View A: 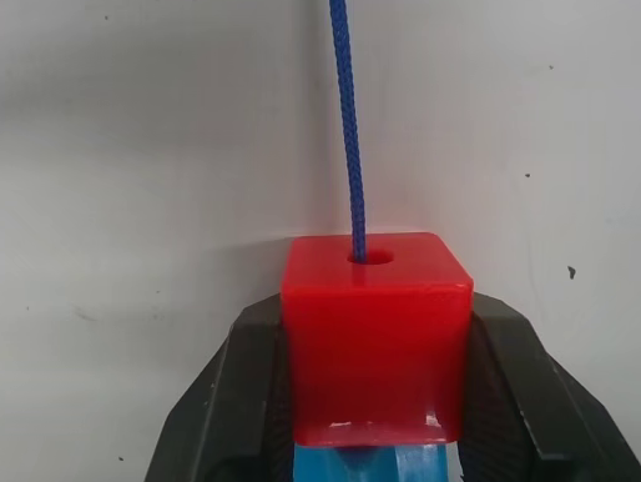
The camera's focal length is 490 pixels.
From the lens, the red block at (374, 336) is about 75 millimetres away.
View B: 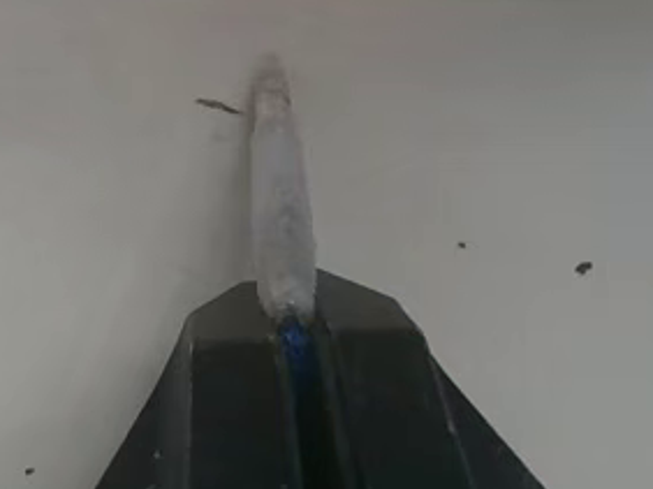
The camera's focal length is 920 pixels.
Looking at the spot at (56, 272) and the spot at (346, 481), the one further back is the spot at (56, 272).
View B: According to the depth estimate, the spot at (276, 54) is 127 millimetres from the camera.
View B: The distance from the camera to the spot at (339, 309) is 83 millimetres.
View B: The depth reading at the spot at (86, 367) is 96 millimetres.
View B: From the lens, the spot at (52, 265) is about 101 millimetres away.
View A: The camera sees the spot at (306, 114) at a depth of 92 millimetres.
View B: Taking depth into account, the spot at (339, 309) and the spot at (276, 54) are 56 millimetres apart.
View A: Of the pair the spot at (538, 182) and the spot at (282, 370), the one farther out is the spot at (538, 182).
